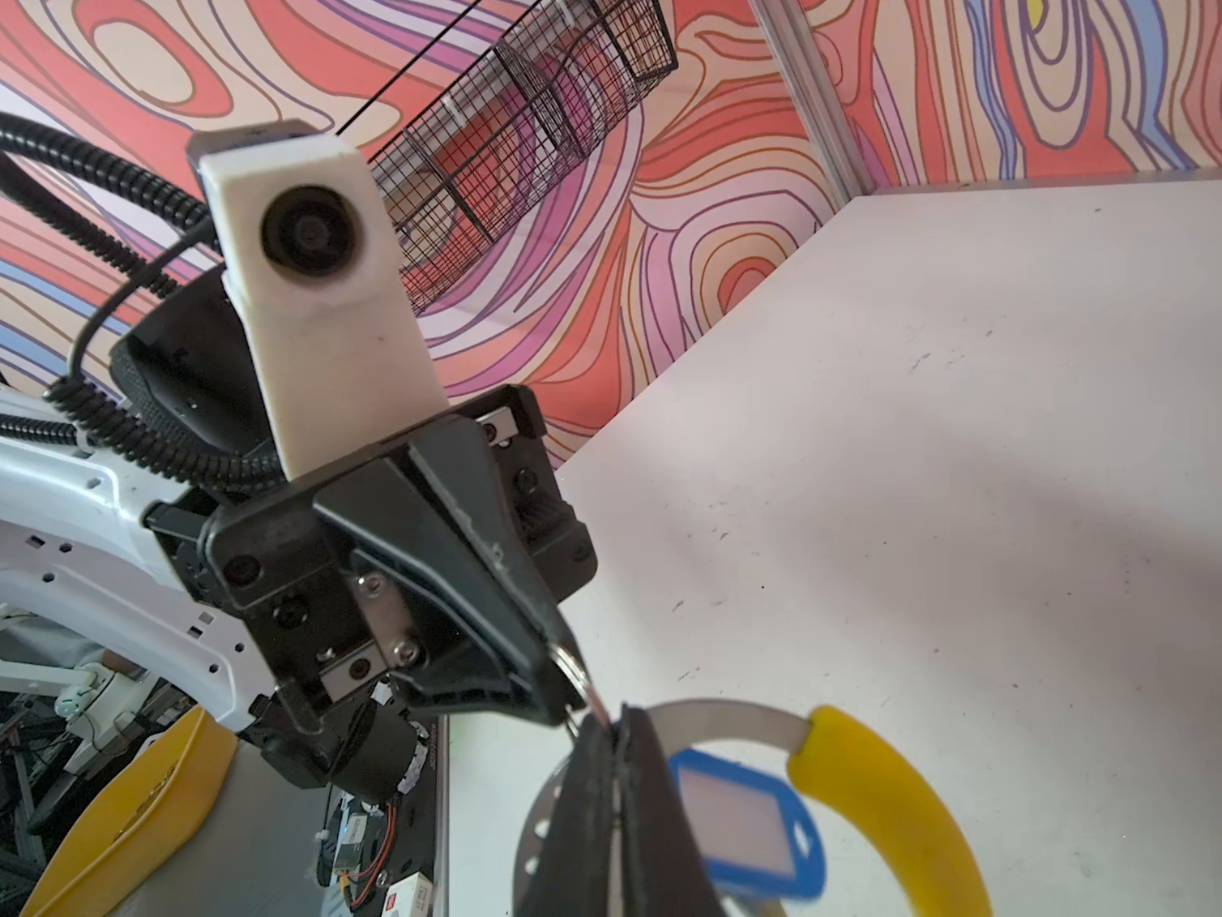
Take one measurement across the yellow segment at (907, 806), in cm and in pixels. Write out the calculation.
Real size ≈ 1.5 cm
Edges: (870, 842), (929, 786)
Size in pixels = sqrt((929 - 870)^2 + (842 - 786)^2) = 81 px
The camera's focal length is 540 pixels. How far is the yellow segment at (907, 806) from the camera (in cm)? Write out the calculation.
Depth = focal length * real size / size in pixels = 540 * 1.5 / 81 = 10.0 cm
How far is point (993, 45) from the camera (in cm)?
48.9
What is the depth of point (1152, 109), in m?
0.419
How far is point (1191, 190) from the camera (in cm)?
38.7
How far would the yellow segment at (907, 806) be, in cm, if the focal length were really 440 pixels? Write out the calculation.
Depth = focal length * real size / size in pixels = 440 * 1.5 / 81 = 8.1 cm
